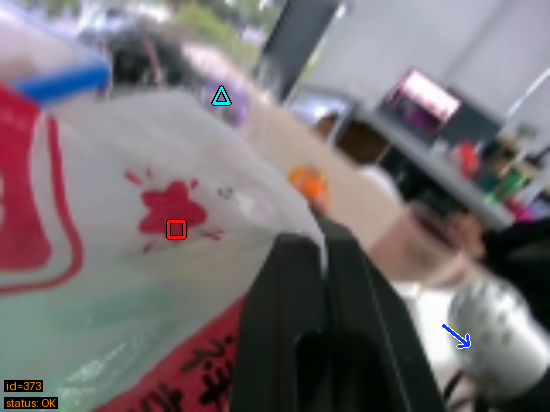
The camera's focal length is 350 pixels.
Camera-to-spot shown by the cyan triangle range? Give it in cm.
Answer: 54.8 centimeters
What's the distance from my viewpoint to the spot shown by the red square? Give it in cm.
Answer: 11.8 centimeters
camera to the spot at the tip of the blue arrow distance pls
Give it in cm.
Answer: 24.8 centimeters
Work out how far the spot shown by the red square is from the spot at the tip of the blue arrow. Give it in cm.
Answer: 23.6 centimeters
